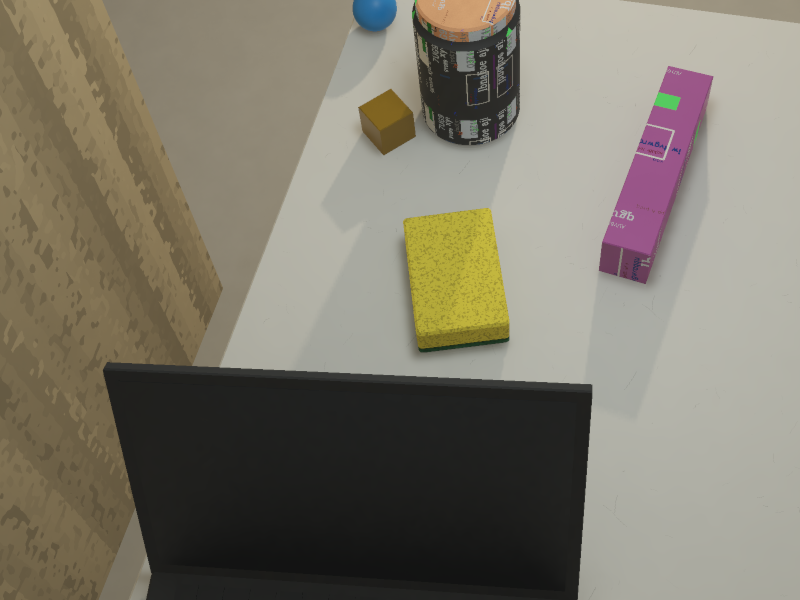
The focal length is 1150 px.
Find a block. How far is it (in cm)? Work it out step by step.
Pixel: (387, 121)
Endpoints: (373, 98), (401, 144)
Apparent span = sqrt((401 - 373)**2 + (144 - 98)**2) = 54 px
True span ~ 4.7 cm
Distance = focal length * true span / apparent span = 1150 * 4.7 / 54 = 100.1 cm
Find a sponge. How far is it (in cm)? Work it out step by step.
Pixel: (456, 280)
Endpoints: (410, 285), (501, 274)
Apparent span = sqrt((501 - 410)**2 + (285 - 274)**2) = 92 px
True span ~ 7.3 cm
Distance = focal length * true span / apparent span = 1150 * 7.3 / 92 = 91.2 cm
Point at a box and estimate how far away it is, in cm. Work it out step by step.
Pixel: (655, 175)
Endpoints: (631, 164), (680, 181)
Apparent span = sqrt((680 - 631)**2 + (181 - 164)**2) = 52 px
True span ~ 4.2 cm
Distance = focal length * true span / apparent span = 1150 * 4.2 / 52 = 92.9 cm
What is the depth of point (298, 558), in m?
0.804
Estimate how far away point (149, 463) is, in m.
0.768
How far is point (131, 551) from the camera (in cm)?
164.7
